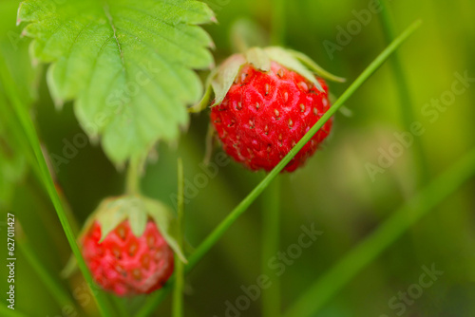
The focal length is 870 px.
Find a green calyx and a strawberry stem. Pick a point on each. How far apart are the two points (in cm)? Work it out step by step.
Green calyx: at (261, 64), depth ≈ 9.5 cm
Strawberry stem: at (134, 176), depth ≈ 10.6 cm
Offset across the image ≈ 2.0 cm
Depth offset = 10.6 − 9.5 = 1.1 cm
Straight-line distance = √(offset across the image² + depth offset²) = √(2.0² + 1.1²) = 2.3 cm
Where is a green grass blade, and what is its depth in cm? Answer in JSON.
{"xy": [297, 148], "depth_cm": 9.0}
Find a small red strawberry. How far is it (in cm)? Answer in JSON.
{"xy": [268, 107], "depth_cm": 9.3}
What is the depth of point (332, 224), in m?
0.137
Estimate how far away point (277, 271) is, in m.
0.131
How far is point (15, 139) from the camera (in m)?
0.119
